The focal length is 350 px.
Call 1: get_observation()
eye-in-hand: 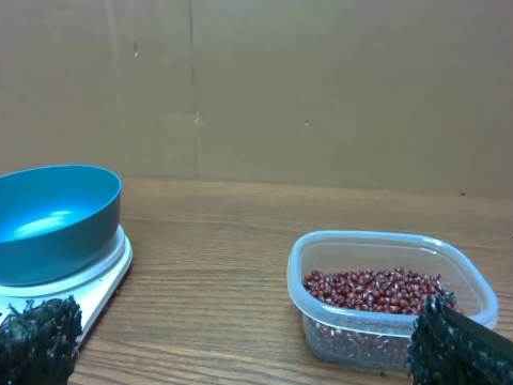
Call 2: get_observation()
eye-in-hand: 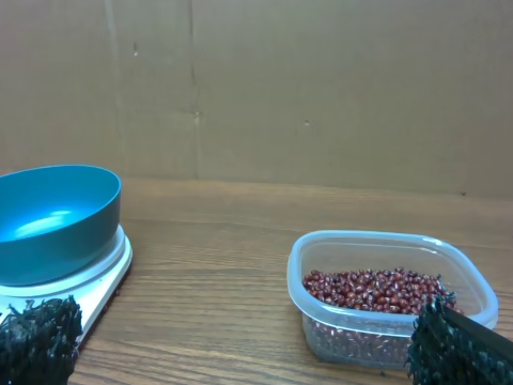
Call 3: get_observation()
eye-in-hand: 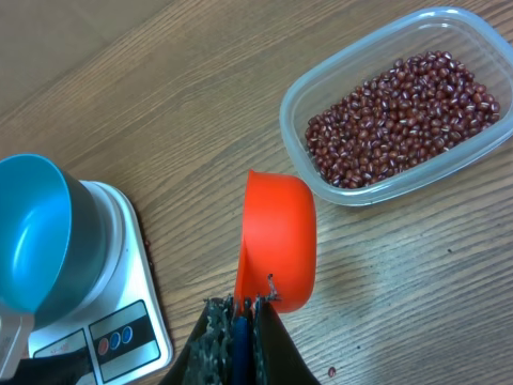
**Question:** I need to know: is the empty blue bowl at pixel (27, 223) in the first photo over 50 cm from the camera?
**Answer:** no

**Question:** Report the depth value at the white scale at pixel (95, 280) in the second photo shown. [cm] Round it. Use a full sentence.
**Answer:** The scene depth at the white scale at pixel (95, 280) in the second photo shown is 35 cm.

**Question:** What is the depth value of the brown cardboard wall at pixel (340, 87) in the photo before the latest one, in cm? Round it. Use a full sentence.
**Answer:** Along the camera's viewing axis, the brown cardboard wall at pixel (340, 87) in the photo before the latest one is 56 cm out.

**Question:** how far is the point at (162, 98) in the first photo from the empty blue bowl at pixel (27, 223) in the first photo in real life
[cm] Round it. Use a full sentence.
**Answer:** Measured point to point, the empty blue bowl at pixel (27, 223) in the first photo and the point at (162, 98) in the first photo are 30 cm apart.

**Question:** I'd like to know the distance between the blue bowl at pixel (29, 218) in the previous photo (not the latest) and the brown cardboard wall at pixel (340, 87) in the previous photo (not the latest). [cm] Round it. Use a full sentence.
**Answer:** Going straight from the blue bowl at pixel (29, 218) in the previous photo (not the latest) to the brown cardboard wall at pixel (340, 87) in the previous photo (not the latest) covers 48 cm.

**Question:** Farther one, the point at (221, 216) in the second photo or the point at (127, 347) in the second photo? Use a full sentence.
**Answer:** For the point at (221, 216) in the second photo versus the point at (127, 347) in the second photo, the deeper object is the point at (221, 216) in the second photo.

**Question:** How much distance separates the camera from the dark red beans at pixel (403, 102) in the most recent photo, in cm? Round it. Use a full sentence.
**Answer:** The dark red beans at pixel (403, 102) in the most recent photo sits 27 cm from the camera.

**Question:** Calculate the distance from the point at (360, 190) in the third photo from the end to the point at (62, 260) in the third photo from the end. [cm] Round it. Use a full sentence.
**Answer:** A string stretched from the point at (360, 190) in the third photo from the end to the point at (62, 260) in the third photo from the end would measure 47 cm.

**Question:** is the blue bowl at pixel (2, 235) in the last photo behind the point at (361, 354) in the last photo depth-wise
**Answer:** yes

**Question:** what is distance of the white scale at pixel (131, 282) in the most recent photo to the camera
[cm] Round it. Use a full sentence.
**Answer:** The white scale at pixel (131, 282) in the most recent photo appears at a camera distance of 33 cm.

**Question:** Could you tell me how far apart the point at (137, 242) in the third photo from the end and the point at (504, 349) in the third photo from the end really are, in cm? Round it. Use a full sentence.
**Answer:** The Euclidean distance from the point at (137, 242) in the third photo from the end to the point at (504, 349) in the third photo from the end measures 44 cm.

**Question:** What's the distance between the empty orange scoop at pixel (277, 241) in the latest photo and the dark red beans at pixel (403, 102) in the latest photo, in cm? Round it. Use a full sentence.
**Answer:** Between the empty orange scoop at pixel (277, 241) in the latest photo and the dark red beans at pixel (403, 102) in the latest photo, the distance is 20 cm.

